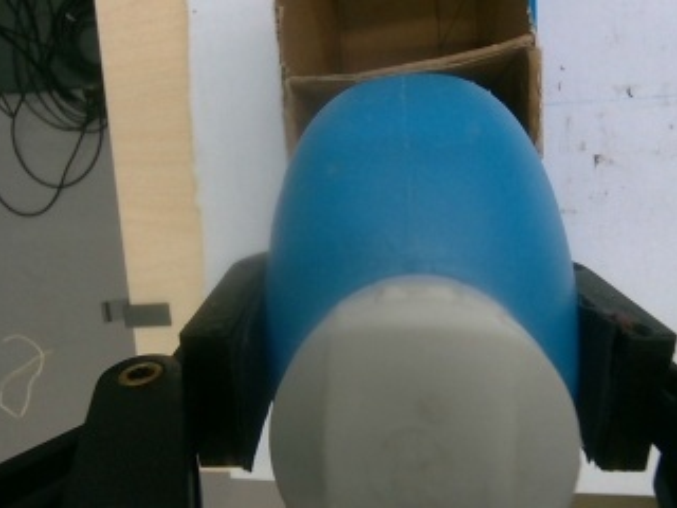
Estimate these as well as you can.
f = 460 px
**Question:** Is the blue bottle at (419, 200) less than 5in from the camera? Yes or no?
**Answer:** yes

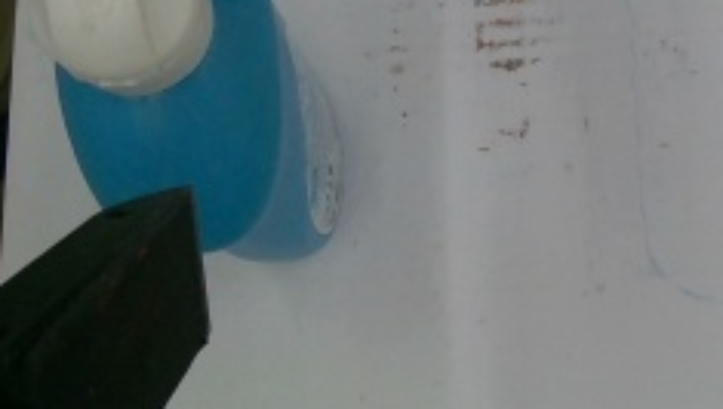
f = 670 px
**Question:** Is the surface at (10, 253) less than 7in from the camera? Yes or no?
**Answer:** no

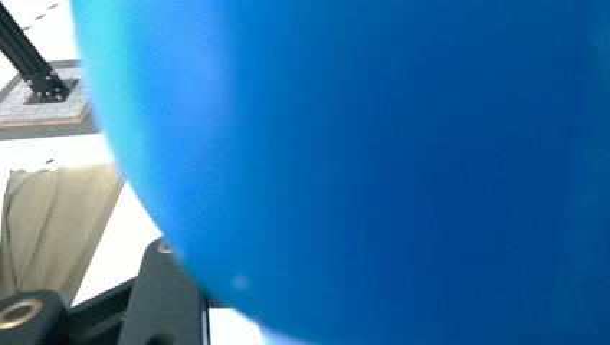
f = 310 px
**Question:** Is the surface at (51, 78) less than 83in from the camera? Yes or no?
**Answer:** yes

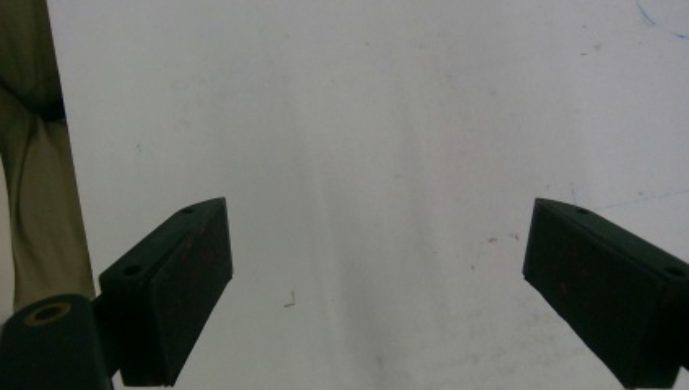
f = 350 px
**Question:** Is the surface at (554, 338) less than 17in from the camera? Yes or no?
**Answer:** yes

